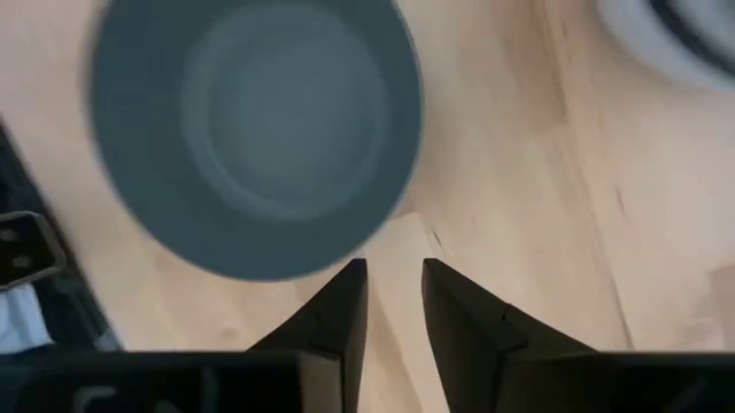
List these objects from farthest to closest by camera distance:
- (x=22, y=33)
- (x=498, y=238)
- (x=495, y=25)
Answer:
(x=22, y=33) > (x=498, y=238) > (x=495, y=25)

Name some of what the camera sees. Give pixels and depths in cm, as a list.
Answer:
- bowl [255,135]: 22.7 cm

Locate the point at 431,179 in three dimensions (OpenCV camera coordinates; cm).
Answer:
(3.8, -1.7, 21.7)

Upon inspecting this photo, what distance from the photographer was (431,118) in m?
0.21

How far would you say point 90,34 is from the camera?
23.2 cm

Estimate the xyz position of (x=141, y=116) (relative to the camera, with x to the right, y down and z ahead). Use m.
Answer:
(-0.120, -0.049, 0.198)

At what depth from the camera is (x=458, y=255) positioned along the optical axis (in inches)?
8.81

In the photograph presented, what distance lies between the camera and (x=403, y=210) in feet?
0.73

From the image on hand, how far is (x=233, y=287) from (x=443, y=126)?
0.17 m

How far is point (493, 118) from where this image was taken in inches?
8.10

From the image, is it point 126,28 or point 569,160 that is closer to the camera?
point 126,28

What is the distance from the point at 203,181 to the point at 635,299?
0.862 feet

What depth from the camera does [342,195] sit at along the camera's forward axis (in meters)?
0.22

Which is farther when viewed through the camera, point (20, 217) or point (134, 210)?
point (20, 217)

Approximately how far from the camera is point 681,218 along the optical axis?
0.660ft

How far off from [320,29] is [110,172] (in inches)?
5.15

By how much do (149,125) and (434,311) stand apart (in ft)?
0.61

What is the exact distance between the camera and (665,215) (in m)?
0.20
